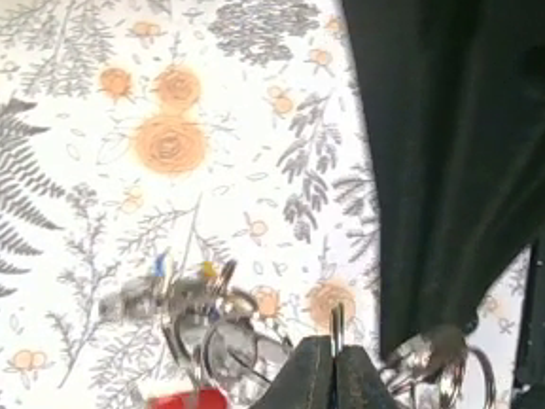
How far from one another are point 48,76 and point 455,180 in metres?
0.39

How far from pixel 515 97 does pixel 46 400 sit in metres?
0.33

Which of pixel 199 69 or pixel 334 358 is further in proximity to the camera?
pixel 199 69

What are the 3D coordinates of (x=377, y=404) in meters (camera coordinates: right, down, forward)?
(0.015, 0.028, 0.103)

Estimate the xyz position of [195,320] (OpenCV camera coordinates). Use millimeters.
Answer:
(-43, 67, 428)

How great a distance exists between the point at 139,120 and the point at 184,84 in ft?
0.13

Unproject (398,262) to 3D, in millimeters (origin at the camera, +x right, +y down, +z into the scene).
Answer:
(27, 13, 159)

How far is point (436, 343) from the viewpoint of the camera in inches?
6.34

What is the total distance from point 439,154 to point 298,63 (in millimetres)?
366

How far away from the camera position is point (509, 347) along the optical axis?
429mm

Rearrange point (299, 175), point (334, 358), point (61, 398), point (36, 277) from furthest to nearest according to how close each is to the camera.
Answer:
1. point (299, 175)
2. point (36, 277)
3. point (61, 398)
4. point (334, 358)

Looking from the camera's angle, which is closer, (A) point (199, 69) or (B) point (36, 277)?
(B) point (36, 277)

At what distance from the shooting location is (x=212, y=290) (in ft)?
1.40

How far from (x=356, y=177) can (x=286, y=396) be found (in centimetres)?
37.1

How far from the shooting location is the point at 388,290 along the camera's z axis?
0.534 ft

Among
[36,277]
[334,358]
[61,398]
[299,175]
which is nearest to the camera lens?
[334,358]

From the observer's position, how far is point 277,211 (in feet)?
1.50

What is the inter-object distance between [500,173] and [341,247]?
1.026 feet

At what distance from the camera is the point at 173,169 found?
18.22 inches

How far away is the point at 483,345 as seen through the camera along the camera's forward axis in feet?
1.41

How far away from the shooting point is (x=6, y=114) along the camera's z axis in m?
0.47

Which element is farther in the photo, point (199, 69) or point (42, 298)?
point (199, 69)

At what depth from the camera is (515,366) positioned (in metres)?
0.42
